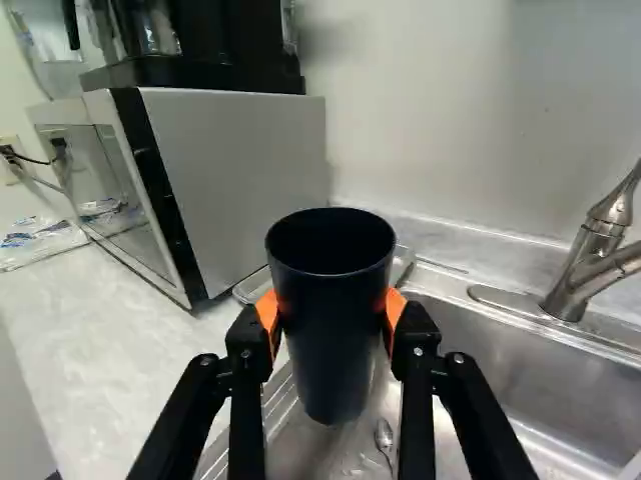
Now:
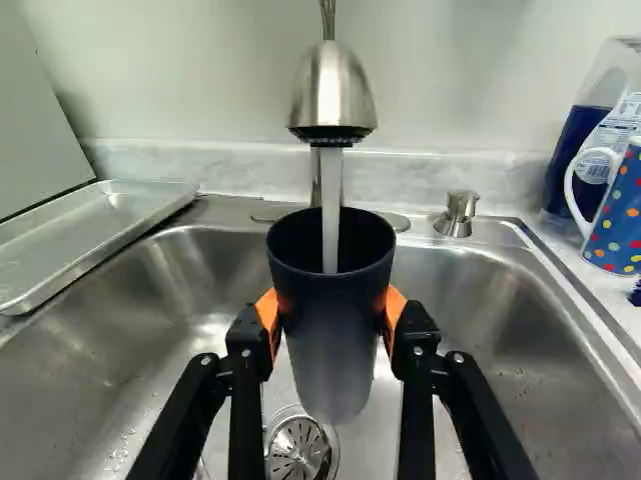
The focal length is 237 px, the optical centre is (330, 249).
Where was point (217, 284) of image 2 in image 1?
hidden
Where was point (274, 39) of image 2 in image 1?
[537, 150]
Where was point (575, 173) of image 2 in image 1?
out of view
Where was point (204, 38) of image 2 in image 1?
[465, 142]
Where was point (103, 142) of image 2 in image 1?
[339, 200]
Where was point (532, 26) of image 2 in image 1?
out of view
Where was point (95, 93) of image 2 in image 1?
[347, 165]
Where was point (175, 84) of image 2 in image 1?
[419, 170]
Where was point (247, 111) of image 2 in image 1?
[479, 199]
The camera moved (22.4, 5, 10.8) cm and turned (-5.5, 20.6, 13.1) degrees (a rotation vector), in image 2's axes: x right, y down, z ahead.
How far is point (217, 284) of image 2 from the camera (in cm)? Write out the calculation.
Same point in image 1: hidden, so can't triangulate
Depth ≈ 41.4 cm
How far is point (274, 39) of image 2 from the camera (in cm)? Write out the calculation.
Same point in image 1: (537, 150)
Lens distortion: small
Corrected for the turn = (537, 150) rotated by (5.5, -20.6, -13.1) degrees = (401, 114)
Parallax in x = 401 - 274 = 127 px
Pixels from centre = 401 - 330 = 71 px
Depth = (focal length · move right - pixels from centre · move ahead) / parallax = (237 · 22.4 - 71 · 10.8) / 127 = (5308.8 - 766.8) / 127 = 4542 / 127 = 35.8 cm
